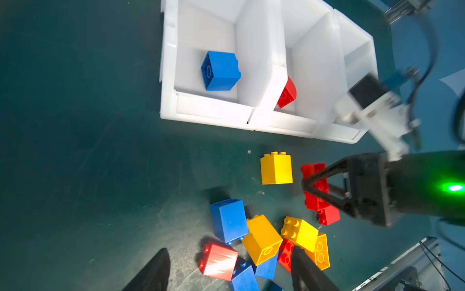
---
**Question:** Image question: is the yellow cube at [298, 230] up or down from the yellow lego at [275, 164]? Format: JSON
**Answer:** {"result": "down"}

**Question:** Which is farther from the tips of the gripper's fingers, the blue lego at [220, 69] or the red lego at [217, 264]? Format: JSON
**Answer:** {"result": "blue lego"}

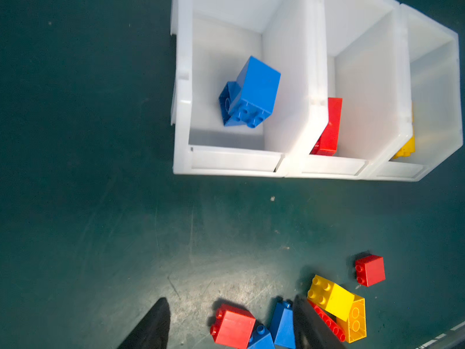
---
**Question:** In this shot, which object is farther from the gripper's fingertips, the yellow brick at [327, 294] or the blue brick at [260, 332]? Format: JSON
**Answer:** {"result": "yellow brick"}

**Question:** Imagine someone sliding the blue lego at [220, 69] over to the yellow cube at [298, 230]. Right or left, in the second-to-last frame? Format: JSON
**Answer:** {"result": "right"}

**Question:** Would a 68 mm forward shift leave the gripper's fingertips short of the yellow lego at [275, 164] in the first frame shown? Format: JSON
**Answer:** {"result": true}

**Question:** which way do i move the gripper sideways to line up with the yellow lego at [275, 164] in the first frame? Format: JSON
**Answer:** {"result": "right"}

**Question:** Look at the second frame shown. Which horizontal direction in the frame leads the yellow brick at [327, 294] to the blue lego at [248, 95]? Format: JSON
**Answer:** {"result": "left"}

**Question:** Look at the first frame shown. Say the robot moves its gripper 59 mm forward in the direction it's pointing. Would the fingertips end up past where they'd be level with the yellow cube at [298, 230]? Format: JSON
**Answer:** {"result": false}

